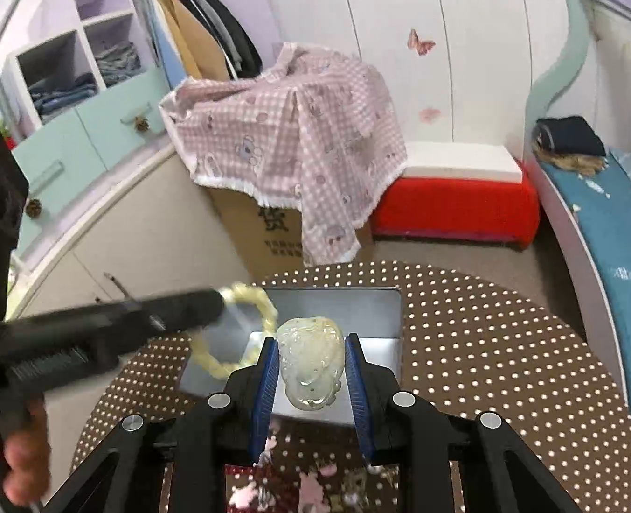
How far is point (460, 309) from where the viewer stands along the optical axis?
236mm

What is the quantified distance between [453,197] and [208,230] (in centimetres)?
95.3

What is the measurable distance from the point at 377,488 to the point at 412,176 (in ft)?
3.764

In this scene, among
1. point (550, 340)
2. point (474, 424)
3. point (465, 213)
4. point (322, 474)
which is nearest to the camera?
point (474, 424)

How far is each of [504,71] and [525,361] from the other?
4.434ft

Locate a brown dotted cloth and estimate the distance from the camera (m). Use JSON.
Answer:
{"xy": [501, 364], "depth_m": 0.185}

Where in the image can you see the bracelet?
[252,304]

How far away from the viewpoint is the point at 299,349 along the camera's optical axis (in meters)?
0.120

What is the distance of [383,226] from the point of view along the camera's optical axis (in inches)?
49.99

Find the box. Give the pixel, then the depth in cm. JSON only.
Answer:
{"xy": [379, 314], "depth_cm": 20.7}

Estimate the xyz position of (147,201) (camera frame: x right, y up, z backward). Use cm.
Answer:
(-48.7, 16.7, -72.9)

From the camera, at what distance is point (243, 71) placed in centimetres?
105.0

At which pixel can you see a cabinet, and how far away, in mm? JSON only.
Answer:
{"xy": [95, 228], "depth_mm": 577}

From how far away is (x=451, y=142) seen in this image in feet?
4.044

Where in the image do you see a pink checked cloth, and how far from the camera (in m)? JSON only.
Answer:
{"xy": [286, 121], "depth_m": 0.640}

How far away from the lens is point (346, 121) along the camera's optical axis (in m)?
0.806

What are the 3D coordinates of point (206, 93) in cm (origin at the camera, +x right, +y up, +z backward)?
(-35.3, 54.6, -79.7)

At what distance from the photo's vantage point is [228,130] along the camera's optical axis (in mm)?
720

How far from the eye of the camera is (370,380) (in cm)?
8.9

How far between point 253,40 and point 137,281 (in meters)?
1.163

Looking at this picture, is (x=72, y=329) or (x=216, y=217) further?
(x=216, y=217)

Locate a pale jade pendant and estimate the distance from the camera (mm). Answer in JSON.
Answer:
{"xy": [312, 361], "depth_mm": 116}

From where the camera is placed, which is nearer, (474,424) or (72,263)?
(474,424)
